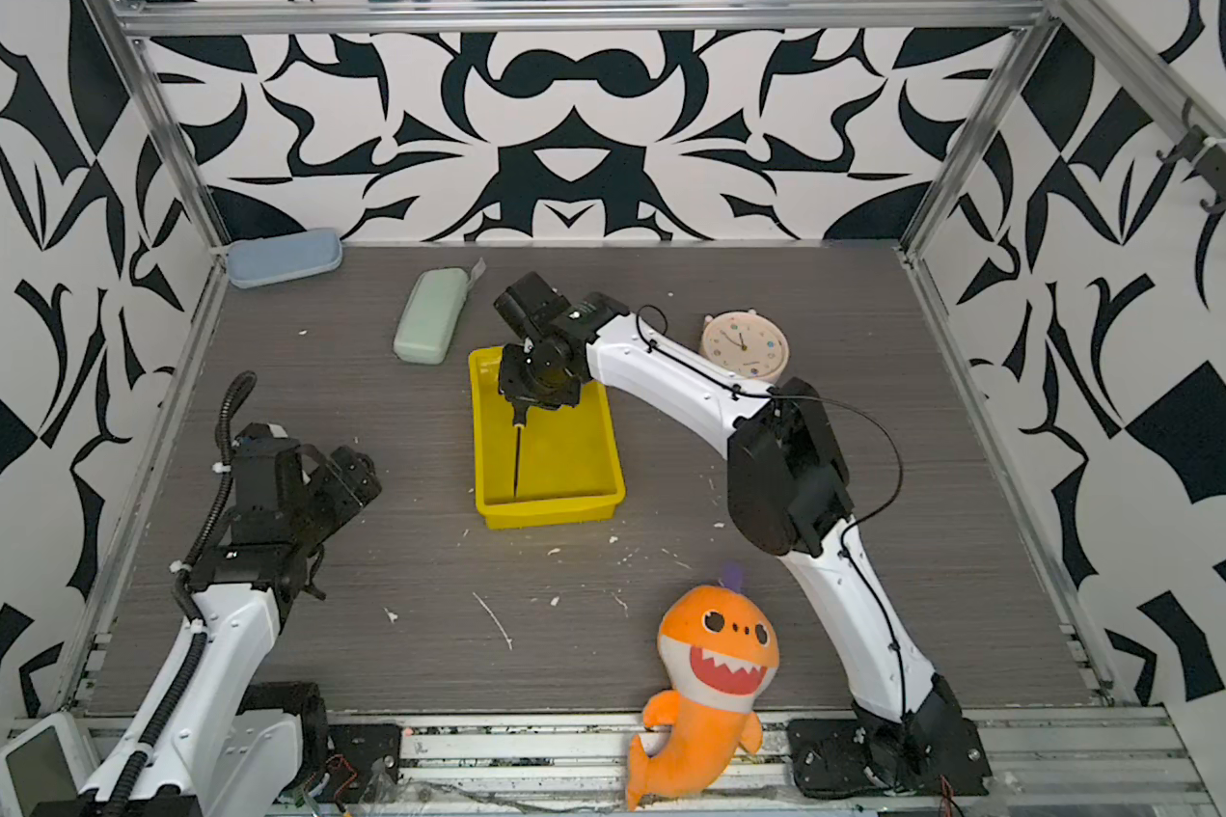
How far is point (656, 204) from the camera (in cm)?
122.2
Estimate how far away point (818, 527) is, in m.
0.625
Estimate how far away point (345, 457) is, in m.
0.799
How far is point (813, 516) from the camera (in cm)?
60.8
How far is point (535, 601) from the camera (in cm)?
86.4
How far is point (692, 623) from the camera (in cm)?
76.8
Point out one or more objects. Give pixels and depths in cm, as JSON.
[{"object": "orange shark plush toy", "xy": [716, 639], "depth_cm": 75.1}, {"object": "green zippered case", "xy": [428, 324], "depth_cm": 108.5}]
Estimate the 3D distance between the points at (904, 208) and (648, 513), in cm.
71.4
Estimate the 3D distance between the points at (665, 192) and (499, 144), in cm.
28.7
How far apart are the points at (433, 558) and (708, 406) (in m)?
0.444
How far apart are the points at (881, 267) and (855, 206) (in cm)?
11.2
